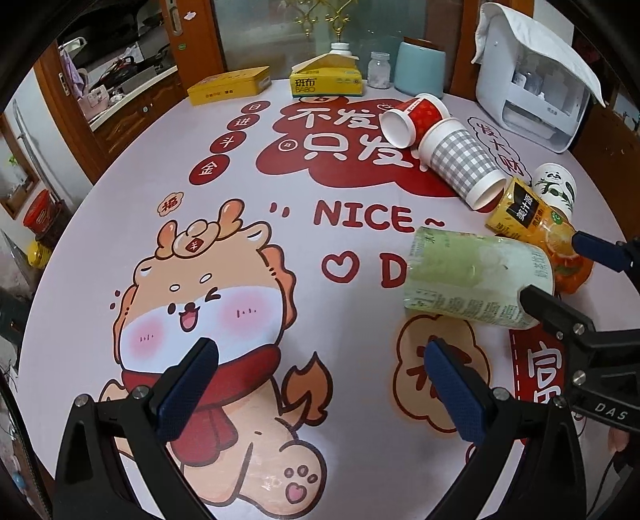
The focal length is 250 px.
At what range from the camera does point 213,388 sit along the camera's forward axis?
15.1 centimetres

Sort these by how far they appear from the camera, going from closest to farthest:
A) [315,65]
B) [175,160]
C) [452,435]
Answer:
[452,435] → [175,160] → [315,65]

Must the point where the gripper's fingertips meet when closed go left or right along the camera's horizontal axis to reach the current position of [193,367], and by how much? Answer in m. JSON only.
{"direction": "left", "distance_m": 0.051}

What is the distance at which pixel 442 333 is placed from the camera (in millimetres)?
165

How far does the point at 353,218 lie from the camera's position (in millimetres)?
222

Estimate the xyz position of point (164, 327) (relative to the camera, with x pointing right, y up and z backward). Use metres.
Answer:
(-0.130, -0.047, -0.174)

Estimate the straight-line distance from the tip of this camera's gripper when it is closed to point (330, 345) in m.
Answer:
0.040

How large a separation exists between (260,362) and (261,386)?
0.057ft

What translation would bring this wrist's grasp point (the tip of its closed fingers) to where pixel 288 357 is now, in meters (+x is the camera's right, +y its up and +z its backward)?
(-0.020, -0.025, -0.032)

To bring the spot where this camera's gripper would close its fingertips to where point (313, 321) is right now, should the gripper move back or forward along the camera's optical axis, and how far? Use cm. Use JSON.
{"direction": "forward", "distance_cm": 4.4}

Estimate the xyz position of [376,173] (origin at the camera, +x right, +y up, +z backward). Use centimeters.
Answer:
(6.5, 11.0, -25.5)

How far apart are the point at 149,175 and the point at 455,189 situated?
1.367 ft

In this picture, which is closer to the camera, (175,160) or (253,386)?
(253,386)

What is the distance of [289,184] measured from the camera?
0.250m

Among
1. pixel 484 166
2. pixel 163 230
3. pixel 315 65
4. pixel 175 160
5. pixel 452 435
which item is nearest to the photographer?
pixel 452 435

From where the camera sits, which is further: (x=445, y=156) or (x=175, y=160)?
(x=175, y=160)

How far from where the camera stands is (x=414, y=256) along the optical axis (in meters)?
0.140

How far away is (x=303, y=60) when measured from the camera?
1.499ft

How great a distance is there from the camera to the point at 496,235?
0.683 feet

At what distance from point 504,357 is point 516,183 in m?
0.155

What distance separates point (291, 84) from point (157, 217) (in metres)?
0.341

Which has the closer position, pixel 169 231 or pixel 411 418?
pixel 411 418

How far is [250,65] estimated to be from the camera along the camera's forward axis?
46.6 centimetres

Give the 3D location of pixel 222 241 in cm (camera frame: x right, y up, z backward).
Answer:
(-8.9, 2.8, -21.6)

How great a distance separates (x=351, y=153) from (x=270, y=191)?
4.52 inches

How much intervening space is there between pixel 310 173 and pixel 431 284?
18.6 centimetres

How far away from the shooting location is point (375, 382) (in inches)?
5.93
